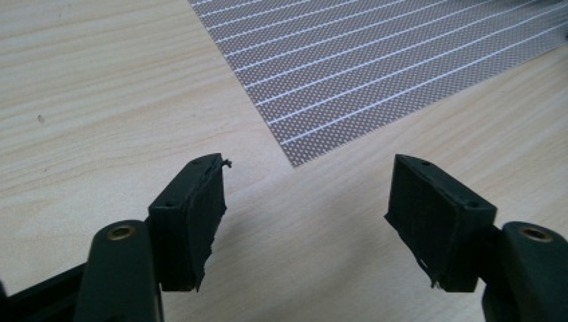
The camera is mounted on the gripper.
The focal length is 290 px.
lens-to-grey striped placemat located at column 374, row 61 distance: 0.161 m
